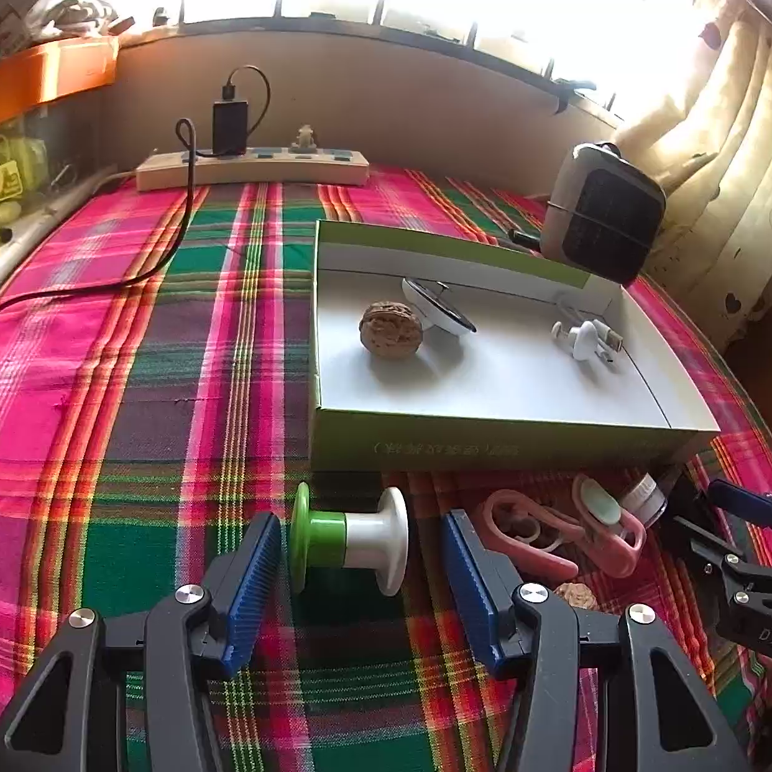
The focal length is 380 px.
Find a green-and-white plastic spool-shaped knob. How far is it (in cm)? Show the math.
Position in the image: (322, 538)
Edges: (289, 537), (407, 540)
Span in the image = √((407 − 289)² + (540 − 537)²) = 118 px
True span ≈ 3.2 cm
Distance = focal length × true span ÷ span in the image = 380 × 3.2 ÷ 118 = 10.3 cm
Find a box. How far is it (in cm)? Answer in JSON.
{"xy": [499, 395], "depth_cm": 18.3}
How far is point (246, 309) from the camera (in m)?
0.196
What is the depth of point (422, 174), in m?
0.441
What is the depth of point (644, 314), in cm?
21.8
